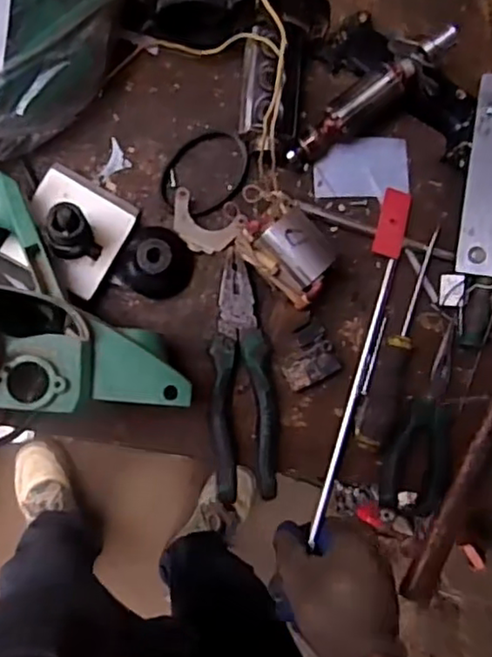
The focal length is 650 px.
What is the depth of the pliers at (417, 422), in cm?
52.5
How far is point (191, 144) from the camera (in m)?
0.51
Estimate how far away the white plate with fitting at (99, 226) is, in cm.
46.8
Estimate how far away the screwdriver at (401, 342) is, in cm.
52.1
